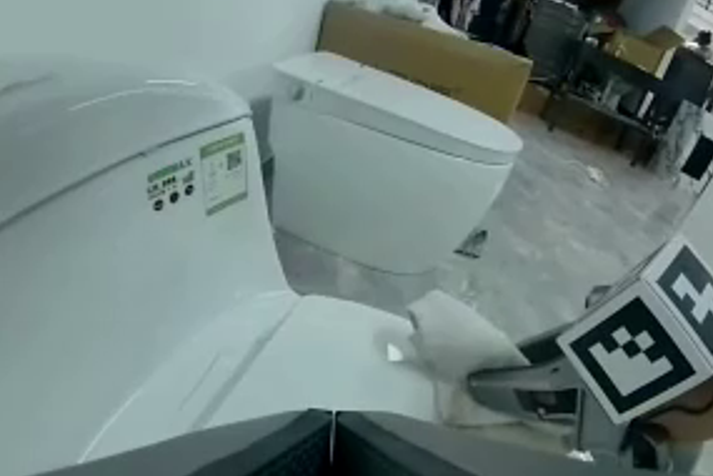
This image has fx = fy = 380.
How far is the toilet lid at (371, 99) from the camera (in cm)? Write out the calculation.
True span ≈ 65.1 cm
Opposite edges: (279, 65), (516, 153)
Span in the image = √((516 − 279)² + (153 − 65)²) = 253 px
Distance = focal length × true span / span in the image = 380 × 65.1 / 253 = 97.8 cm
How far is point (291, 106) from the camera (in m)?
0.966
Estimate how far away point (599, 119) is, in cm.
331.8
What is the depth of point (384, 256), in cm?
112.3
